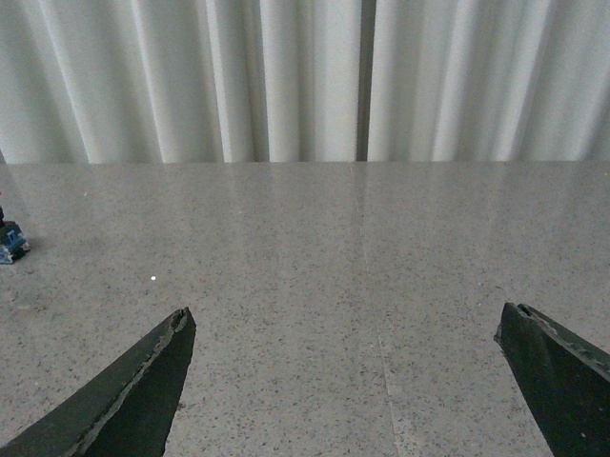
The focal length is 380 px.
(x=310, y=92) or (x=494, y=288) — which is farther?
(x=310, y=92)

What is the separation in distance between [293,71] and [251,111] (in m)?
0.11

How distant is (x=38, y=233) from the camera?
18.43 inches

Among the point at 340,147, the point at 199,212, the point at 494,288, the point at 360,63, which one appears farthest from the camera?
the point at 340,147

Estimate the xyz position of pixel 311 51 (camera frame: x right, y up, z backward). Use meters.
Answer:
(0.010, 0.300, -0.624)

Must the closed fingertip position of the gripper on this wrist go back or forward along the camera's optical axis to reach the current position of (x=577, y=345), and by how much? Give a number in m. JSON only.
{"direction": "back", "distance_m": 0.021}

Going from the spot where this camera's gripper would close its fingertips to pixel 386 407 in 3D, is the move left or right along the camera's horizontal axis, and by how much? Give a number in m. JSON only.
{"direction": "right", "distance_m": 0.047}

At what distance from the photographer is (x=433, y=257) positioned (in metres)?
0.41

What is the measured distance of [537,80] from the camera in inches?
24.54

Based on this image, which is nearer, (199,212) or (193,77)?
(199,212)

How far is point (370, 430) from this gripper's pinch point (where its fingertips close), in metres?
0.18

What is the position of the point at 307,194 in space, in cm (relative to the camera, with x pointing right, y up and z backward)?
(0.3, 5.6, -55.9)

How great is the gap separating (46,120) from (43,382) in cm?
60.2

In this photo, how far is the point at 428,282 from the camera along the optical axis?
1.237 ft

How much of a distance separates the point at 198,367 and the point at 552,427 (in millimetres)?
254

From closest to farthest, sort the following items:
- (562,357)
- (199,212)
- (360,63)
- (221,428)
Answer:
(562,357) < (221,428) < (199,212) < (360,63)

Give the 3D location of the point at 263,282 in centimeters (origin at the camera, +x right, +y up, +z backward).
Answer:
(-4.2, -4.9, -38.0)

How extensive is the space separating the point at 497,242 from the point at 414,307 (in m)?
0.17

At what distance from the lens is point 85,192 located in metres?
0.57

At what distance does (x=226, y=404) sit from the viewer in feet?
0.86

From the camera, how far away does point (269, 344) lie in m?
0.31

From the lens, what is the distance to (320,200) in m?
0.54

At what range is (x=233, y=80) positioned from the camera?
2.074 feet

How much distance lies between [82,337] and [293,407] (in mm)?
191

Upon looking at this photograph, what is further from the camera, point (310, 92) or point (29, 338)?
point (310, 92)

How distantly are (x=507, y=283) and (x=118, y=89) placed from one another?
0.68 meters

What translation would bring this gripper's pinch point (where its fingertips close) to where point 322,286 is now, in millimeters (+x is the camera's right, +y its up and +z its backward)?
(9, -30, -273)
